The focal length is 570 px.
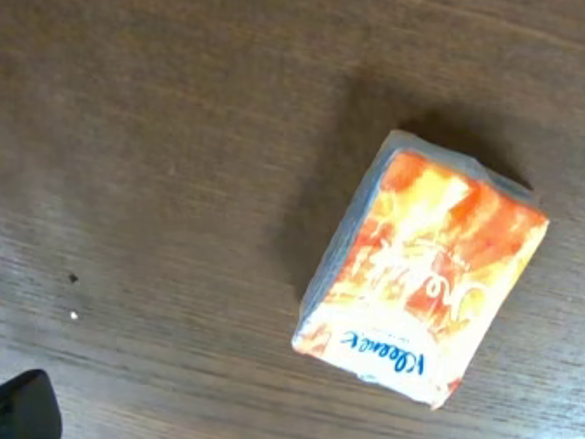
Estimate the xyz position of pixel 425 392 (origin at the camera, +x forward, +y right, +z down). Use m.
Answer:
(0.183, 0.044, 0.056)

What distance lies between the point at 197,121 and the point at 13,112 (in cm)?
6.7

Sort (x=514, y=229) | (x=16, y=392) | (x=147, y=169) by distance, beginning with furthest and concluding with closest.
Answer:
(x=147, y=169) → (x=514, y=229) → (x=16, y=392)

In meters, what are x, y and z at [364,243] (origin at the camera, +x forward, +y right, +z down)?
(0.168, 0.022, 0.007)

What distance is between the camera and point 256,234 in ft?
0.662

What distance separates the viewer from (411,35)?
0.169 meters

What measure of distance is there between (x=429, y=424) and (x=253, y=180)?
11.4 cm

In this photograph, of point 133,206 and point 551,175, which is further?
point 133,206

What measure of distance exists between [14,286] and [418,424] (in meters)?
0.165

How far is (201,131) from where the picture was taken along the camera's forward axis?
0.193 metres

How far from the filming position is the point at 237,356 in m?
0.221

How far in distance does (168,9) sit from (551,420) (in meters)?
0.197

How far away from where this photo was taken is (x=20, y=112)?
20.4 cm

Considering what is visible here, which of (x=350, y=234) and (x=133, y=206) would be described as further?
(x=133, y=206)

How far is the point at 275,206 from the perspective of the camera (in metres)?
0.197

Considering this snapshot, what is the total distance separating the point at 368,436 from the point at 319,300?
76 millimetres

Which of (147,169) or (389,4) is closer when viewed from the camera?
(389,4)

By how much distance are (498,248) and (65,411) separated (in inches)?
7.48

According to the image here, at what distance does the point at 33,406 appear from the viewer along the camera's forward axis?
0.093 meters

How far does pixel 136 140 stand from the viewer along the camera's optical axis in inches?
7.83

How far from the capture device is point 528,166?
175 mm

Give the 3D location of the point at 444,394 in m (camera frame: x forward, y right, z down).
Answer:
(0.182, 0.050, 0.057)

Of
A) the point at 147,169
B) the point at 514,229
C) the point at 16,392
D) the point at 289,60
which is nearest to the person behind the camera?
the point at 16,392
